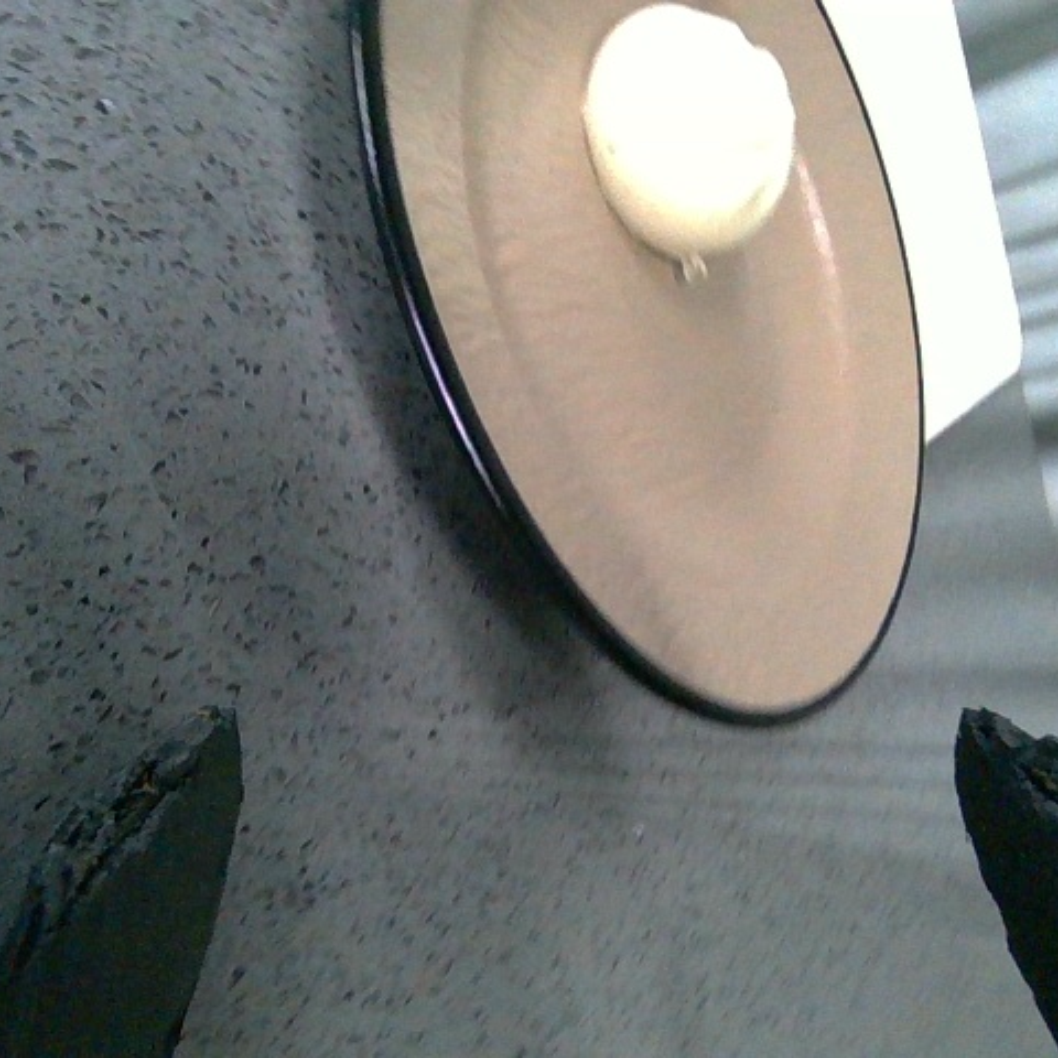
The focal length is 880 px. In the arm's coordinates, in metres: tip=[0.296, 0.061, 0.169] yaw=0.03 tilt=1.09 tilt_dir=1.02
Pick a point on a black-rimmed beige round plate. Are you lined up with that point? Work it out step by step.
Black-rimmed beige round plate: at (702, 450)
Going straight down, the gripper lands at: (224, 760)
Gap right in the picture ≈ 0.109 m
Gap up in the picture ≈ 0.086 m
Picture right, in the arm's axes = (cos(yaw), sin(yaw)) = (cos(0.03), sin(0.03)) = (1.000, 0.030)
Picture up, in the arm's axes = (-sin(yaw), cos(yaw)) = (-0.030, 1.000)
Move = gap right · picture right + gap up · picture up = 0.109 · (1.000, 0.030) + 0.086 · (-0.030, 1.000) = (0.106, 0.089) m
Target = tip + move = (0.296, 0.061) + (0.106, 0.089) = (0.402, 0.150) m
Length of the move = √(0.106² + 0.089²) = 0.138 m
Lined up (within 0.02 m)? 0.138 ≥ 0.02, so no
